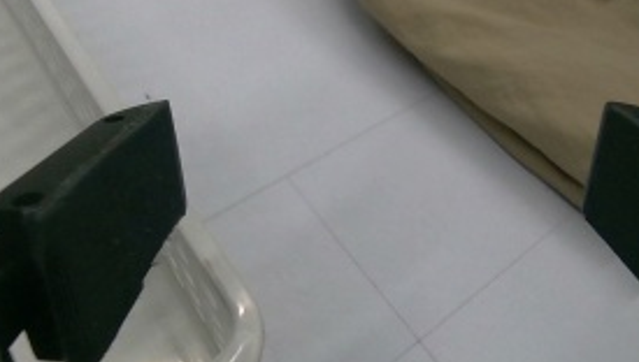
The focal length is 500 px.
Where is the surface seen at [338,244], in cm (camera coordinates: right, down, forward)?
(0.8, 2.7, 21.2)

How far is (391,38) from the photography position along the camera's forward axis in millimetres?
287

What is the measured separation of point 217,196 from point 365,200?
0.214ft

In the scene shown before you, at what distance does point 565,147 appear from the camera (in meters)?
0.215

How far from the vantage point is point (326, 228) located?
216 mm

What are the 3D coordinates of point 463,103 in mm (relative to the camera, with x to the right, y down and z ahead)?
(75, -41, 258)

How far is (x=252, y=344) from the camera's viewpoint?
0.109 metres

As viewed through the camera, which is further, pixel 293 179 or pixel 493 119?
pixel 493 119

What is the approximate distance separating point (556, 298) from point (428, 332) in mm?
59

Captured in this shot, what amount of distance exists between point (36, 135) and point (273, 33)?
0.129 m

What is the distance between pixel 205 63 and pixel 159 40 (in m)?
0.030

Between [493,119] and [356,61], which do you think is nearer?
[493,119]

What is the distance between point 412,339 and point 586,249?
9.4cm

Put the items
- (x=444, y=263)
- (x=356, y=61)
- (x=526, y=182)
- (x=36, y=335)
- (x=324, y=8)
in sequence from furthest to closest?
1. (x=324, y=8)
2. (x=356, y=61)
3. (x=526, y=182)
4. (x=444, y=263)
5. (x=36, y=335)

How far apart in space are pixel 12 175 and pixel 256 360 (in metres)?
0.166

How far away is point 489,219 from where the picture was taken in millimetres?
225

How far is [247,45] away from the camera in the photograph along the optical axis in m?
0.275

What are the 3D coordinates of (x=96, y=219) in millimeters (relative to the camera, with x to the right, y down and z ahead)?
(-33, 6, 76)

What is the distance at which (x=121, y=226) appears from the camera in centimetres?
8.2

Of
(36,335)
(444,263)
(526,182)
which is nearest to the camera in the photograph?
(36,335)

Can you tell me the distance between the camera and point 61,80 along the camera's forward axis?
219mm

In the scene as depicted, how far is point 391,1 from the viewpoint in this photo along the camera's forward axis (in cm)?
24.6
